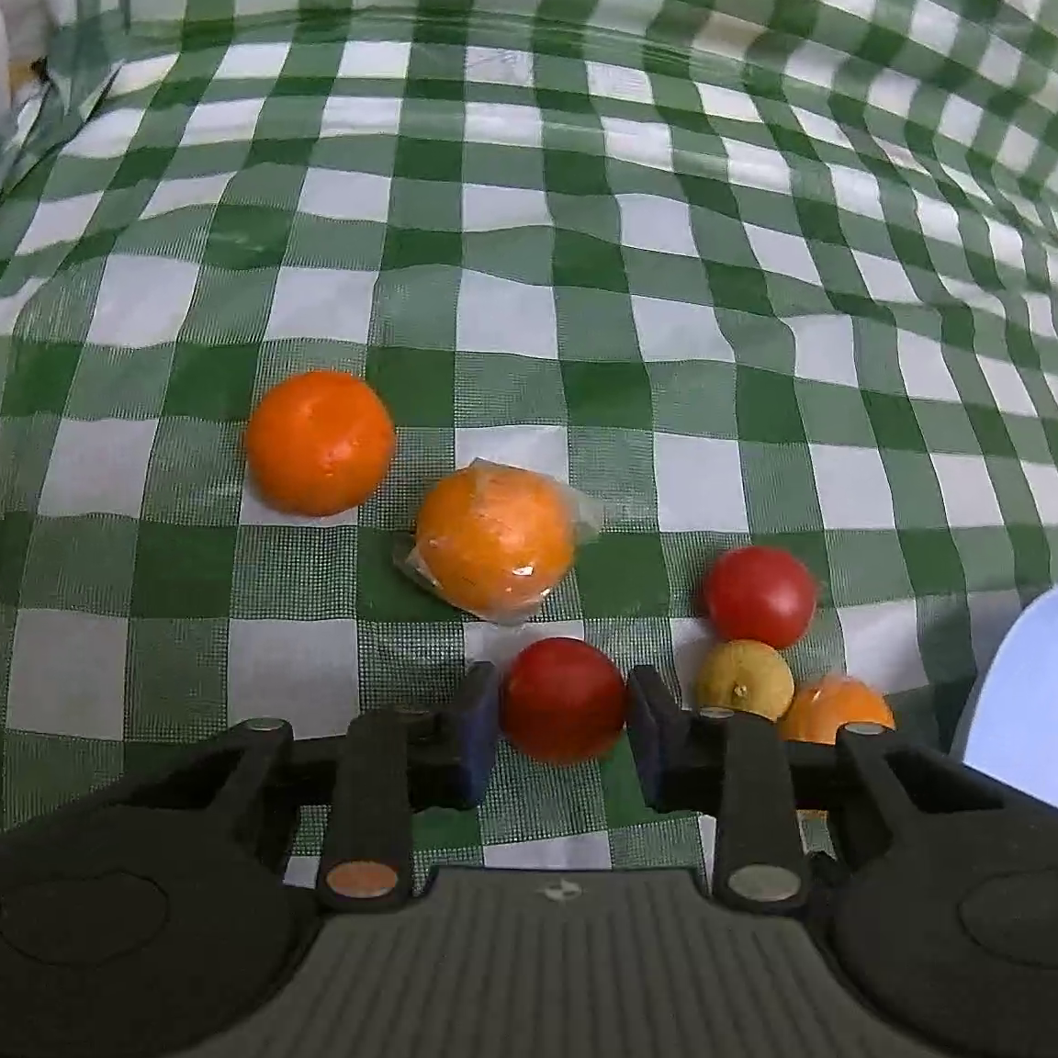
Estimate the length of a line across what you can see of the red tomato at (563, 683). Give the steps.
Real span ≈ 2.9 cm
Edges: (563, 637), (563, 765)
Apparent span = 765 - 637 = 128 px
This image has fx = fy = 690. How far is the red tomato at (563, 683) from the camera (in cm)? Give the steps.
Depth = focal length · real span / apparent span = 690 · 2.9 / 128 = 15.6 cm
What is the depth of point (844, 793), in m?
0.08
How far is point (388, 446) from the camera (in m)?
0.17
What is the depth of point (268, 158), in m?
0.22
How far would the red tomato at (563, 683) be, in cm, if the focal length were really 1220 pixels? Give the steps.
Depth = focal length · real span / apparent span = 1220 · 2.9 / 128 = 27.6 cm
